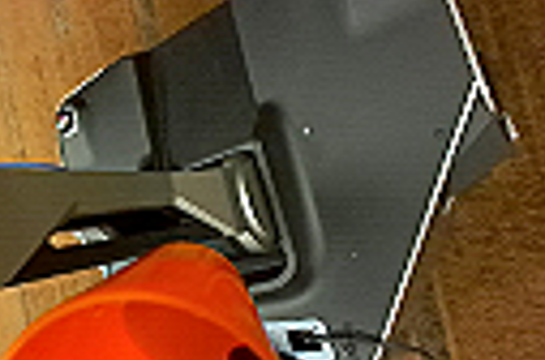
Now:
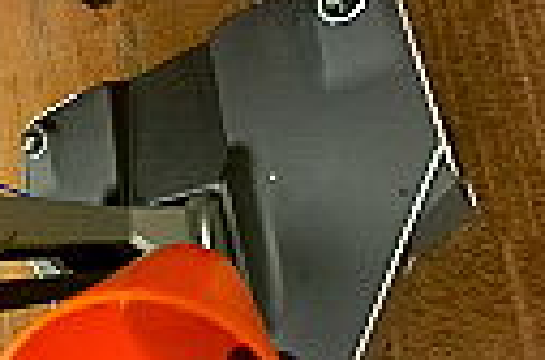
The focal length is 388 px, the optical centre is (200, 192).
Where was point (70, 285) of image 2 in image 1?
[127, 246]
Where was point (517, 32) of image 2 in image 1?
out of view
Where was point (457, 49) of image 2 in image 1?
out of view
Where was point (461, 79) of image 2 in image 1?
[498, 9]
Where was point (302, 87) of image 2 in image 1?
[328, 38]
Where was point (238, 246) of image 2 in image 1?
[275, 202]
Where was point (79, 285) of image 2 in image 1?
[134, 247]
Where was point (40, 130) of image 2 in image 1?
[70, 108]
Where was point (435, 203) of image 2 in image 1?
[471, 143]
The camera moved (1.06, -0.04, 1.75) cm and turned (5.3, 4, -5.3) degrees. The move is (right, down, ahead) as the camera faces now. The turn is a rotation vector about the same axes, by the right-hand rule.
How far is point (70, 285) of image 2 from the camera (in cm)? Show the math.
In image 1: (127, 246)
Lens distortion: small
Without the rotation = (127, 246) rotated by (-5.3, -4, 5.3) degrees = (91, 276)
Shift in x = 91 - 70 = 21 px
Pixels from centre = 91 - 200 = -109 px
Depth = (focal length * move right - pixels from centre * move ahead) / shift = (388 * 1.06 - (-109) * 1.75) / 21 = (411.28 - (-190.75)) / 21 = 602.03 / 21 = 28.7 cm
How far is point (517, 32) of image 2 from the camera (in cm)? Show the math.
In image 1: out of view, so can't triangulate
Depth by eye ~ 58.9 cm
